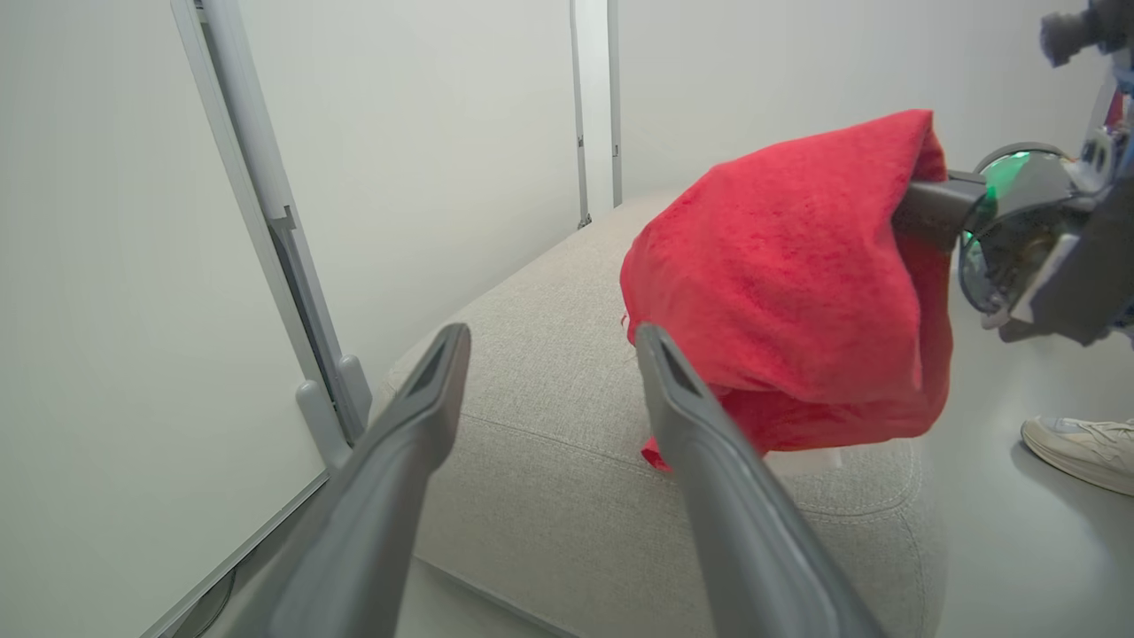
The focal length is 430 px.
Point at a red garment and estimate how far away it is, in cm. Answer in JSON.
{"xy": [797, 299], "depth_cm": 15.3}
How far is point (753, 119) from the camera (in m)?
1.17
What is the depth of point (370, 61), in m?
0.70
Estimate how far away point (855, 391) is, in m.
0.15
